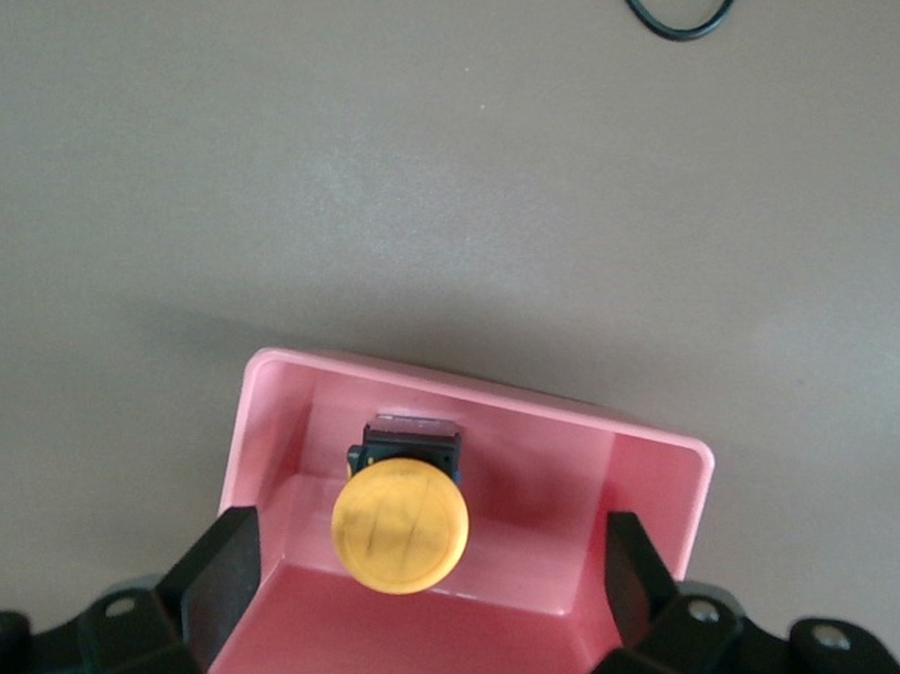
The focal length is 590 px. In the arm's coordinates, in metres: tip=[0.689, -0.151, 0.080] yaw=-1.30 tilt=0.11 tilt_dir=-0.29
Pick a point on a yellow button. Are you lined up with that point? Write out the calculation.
Yellow button: at (398, 523)
Spot straight below the gripper: (437, 524)
Error right in the image: about -0.011 m
Error up in the image: about 0.001 m
Image right, in the arm's axes = (cos(yaw), sin(yaw)) = (cos(-1.30), sin(-1.30)) = (0.267, -0.964)
Image up, in the arm's axes = (-sin(yaw), cos(yaw)) = (0.964, 0.267)
Move = error right * image right + error up * image up = -0.011 * (0.267, -0.964) + 0.001 * (0.964, 0.267) = (-0.002, 0.011) m
Target = tip + move = (0.689, -0.151) + (-0.002, 0.011) = (0.687, -0.140) m
Length of the move = sqrt((-0.002)^2 + 0.011^2) = 0.011 m
Lined up (within 0.02 m)? 0.011 < 0.02, so yes
